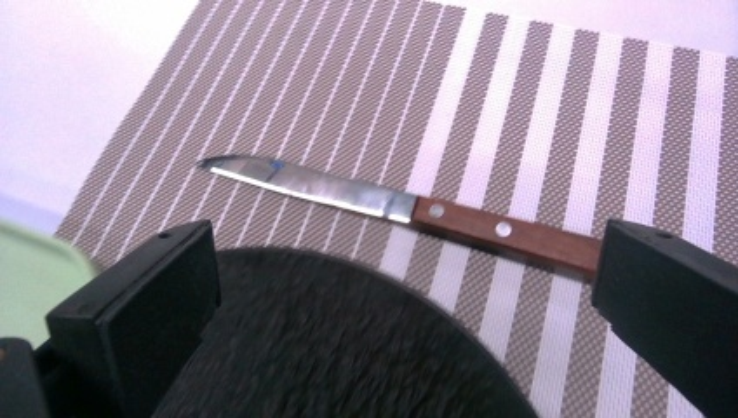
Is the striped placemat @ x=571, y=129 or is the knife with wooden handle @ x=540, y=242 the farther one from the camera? striped placemat
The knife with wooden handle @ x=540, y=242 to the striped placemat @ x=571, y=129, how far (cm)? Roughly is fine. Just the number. 6
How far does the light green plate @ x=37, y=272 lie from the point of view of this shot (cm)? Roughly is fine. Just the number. 17
